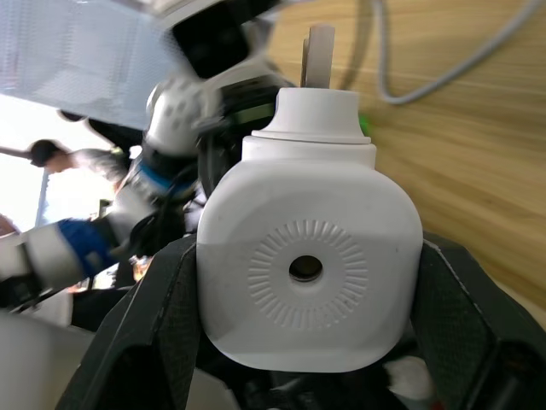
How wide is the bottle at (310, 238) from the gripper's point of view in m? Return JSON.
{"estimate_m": 0.055}
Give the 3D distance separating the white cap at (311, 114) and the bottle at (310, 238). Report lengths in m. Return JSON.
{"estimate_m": 0.030}
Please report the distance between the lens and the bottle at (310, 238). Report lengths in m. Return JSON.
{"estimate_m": 0.080}
